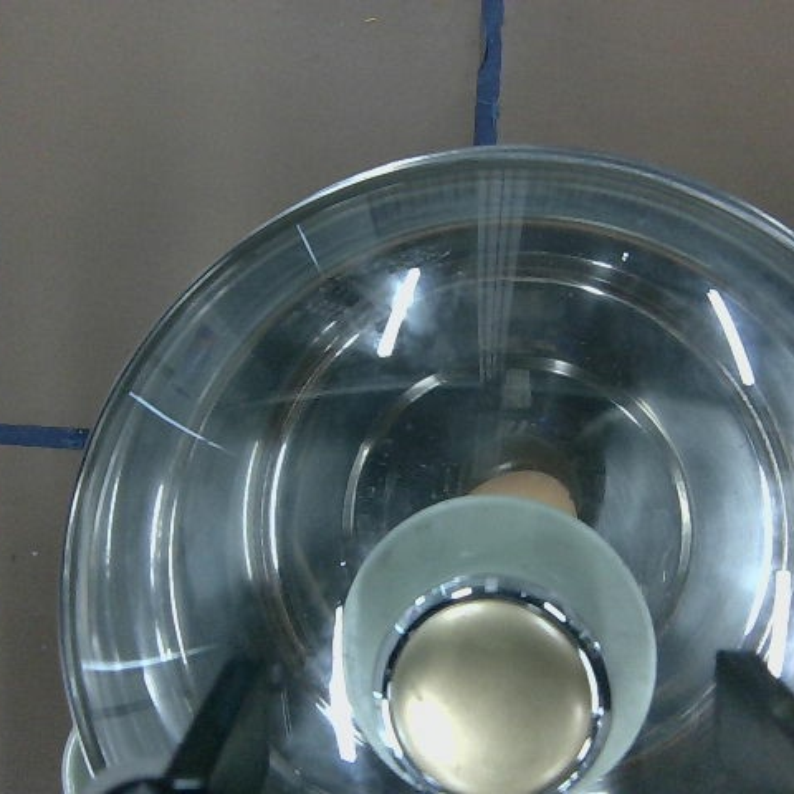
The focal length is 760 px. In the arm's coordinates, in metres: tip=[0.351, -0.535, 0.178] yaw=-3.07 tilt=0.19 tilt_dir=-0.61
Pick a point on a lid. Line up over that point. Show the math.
Lid: pixel (455, 321)
Where the gripper would land: (486, 679)
Offset right in the picture ≈ -0.018 m
Offset up in the picture ≈ 0.088 m
Picture right, in the arm's axes = (cos(yaw), sin(yaw)) = (cos(-3.07), sin(-3.07)) = (-0.997, -0.072)
Picture up, in the arm's axes = (-sin(yaw), cos(yaw)) = (0.072, -0.997)
Move = offset right · picture right + offset up · picture up = -0.018 · (-0.997, -0.072) + 0.088 · (0.072, -0.997) = (0.024, -0.086) m
Goal = tip + move = (0.351, -0.535) + (0.024, -0.086) = (0.375, -0.621) m
Length of the move = √(0.024² + (-0.086)²) = 0.089 m
Lined up to begin with (within 0.02 m)? 0.089 ≥ 0.02, so no
